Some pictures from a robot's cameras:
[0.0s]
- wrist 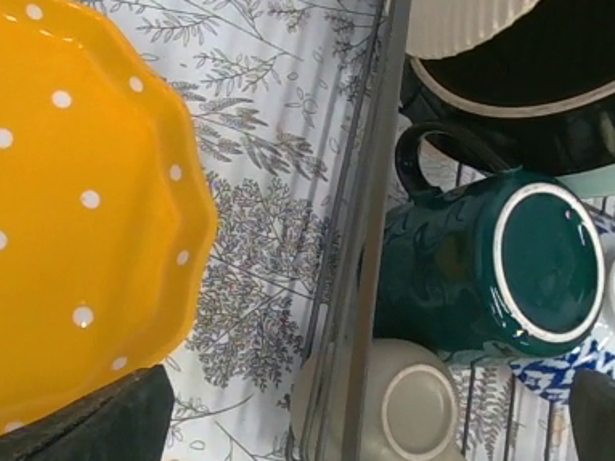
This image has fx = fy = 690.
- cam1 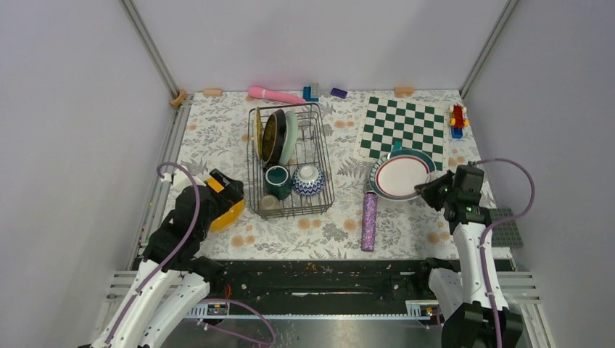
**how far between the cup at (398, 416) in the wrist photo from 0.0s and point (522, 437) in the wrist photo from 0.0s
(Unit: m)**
Close to 0.165 metres.

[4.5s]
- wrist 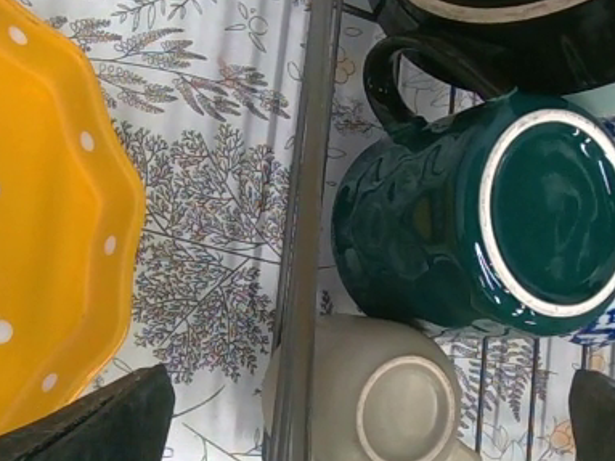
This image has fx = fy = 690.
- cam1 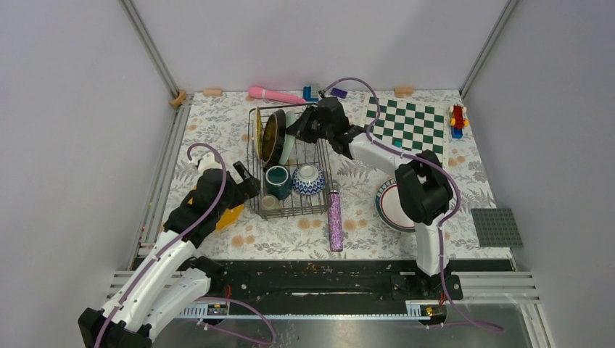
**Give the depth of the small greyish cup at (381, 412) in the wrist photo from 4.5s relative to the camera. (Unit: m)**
0.226 metres from the camera.

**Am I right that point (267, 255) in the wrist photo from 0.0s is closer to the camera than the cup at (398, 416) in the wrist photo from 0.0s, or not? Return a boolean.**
false

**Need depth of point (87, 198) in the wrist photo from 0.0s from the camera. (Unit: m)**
The depth is 0.307 metres.

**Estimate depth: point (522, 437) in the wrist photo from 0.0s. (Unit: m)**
Point (522, 437) in the wrist photo from 0.0s sits about 0.400 metres away.

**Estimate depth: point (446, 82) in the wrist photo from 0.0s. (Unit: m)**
Somewhere near 0.333 metres.

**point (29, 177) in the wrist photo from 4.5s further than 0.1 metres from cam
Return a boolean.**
true

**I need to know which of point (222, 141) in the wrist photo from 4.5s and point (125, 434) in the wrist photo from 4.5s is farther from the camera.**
Looks like point (222, 141) in the wrist photo from 4.5s.

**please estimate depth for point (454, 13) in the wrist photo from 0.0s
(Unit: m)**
About 0.303 metres from the camera.

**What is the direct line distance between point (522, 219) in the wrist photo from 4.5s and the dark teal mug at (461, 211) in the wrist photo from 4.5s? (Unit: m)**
My estimate is 0.023 metres.

